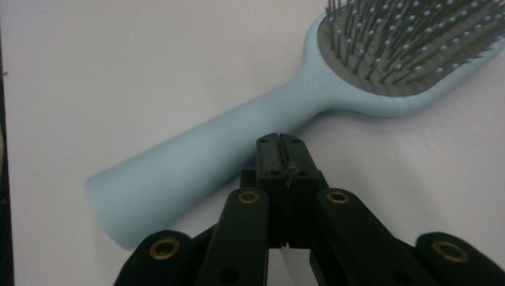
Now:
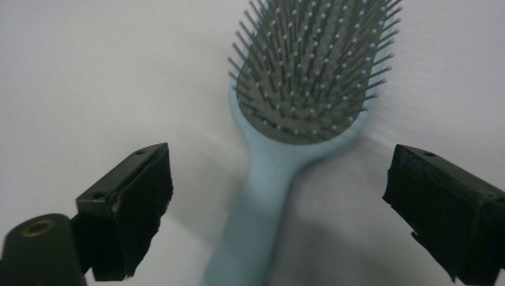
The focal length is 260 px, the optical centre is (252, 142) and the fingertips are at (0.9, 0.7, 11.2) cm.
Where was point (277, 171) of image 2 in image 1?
[318, 91]
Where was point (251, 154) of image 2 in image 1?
[302, 69]
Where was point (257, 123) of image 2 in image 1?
[325, 48]
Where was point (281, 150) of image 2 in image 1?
[330, 78]
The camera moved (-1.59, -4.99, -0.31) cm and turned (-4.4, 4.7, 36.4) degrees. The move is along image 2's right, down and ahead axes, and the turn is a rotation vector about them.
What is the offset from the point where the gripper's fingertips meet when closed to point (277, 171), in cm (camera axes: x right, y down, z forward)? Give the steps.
Match in image 1: (318, 91)
Lens distortion: small
With the camera's turn undone = (318, 91) rotated by (4.4, -4.7, -36.4) degrees = (249, 49)
Disparity in y = 49 - 171 = -122 px
Pixels from centre = 49 - 142 = -93 px
Depth = (focal length * move down - pixels from centre * move ahead) / disparity = (260 * (-4.99) - (-93) * (-0.31)) / (-122) = (-1297.4 - 28.83) / (-122) = -1326.23 / (-122) = 10.9 cm
Right of the camera = (x - centre x) * depth / focal length = (277 - 252) * 10.9 / 260 = 1.0 cm
Down from the camera = (y - centre y) * depth / focal length = (171 - 142) * 10.9 / 260 = 1.2 cm
Offset = (right, down, depth) - fingertips = (1.0, 1.2, 10.9) - (0.9, 0.7, 11.2) = (0.1, 0.5, -0.3) cm
Would closing now pinch that exact spot? yes
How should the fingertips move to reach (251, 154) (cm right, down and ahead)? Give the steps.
Match in image 1: (302, 69)
Lens distortion: small
With the camera's turn undone = (302, 69) rotated by (4.4, -4.7, -36.4) degrees = (222, 39)
Disparity in y = 39 - 154 = -115 px
Pixels from centre = 39 - 142 = -103 px
Depth = (focal length * move down - pixels from centre * move ahead) / disparity = (260 * (-4.99) - (-103) * (-0.31)) / (-115) = (-1297.4 - 31.93) / (-115) = -1329.33 / (-115) = 11.6 cm
Right of the camera = (x - centre x) * depth / focal length = (251 - 252) * 11.6 / 260 = 0.0 cm
Down from the camera = (y - centre y) * depth / focal length = (154 - 142) * 11.6 / 260 = 0.5 cm
Offset = (right, down, depth) - fingertips = (0.0, 0.5, 11.6) - (0.9, 0.7, 11.2) = (-0.9, -0.2, 0.4) cm
Would closing now pinch that exact spot? yes
